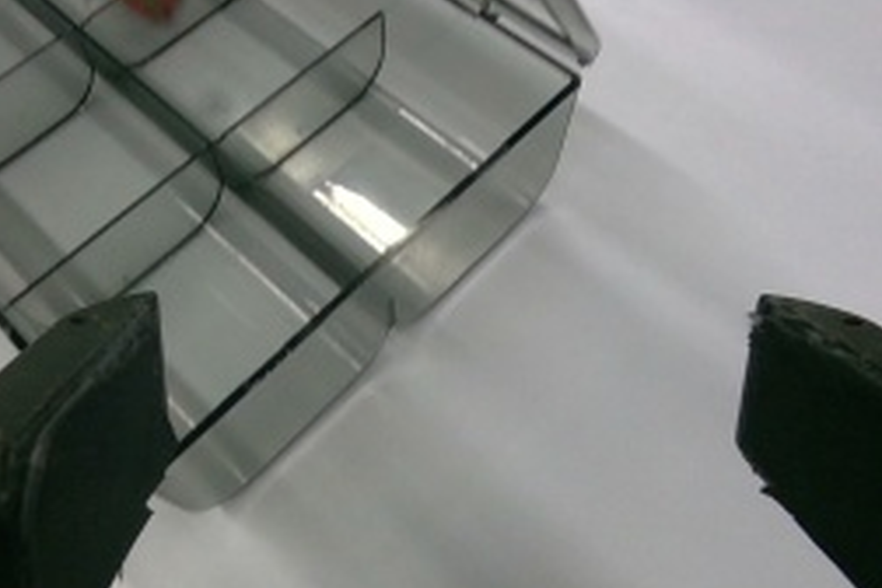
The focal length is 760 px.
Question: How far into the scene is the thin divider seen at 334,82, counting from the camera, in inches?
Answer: 8.2 in.

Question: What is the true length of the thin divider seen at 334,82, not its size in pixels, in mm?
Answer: 56 mm.

